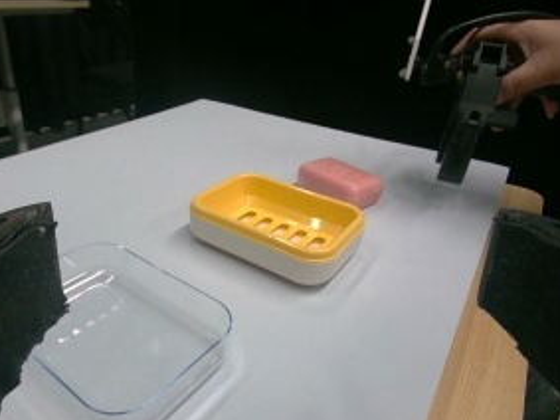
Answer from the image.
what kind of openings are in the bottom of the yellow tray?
a row of slots

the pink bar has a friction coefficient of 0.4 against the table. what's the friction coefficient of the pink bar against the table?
0.4

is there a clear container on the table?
yes, there's a clear container at the lower left.

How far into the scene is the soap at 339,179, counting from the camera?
0.439 metres

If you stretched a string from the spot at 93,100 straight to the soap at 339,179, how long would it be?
2.435 metres

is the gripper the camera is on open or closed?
it's open, with its two jaws wide apart.

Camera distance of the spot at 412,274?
0.356 metres

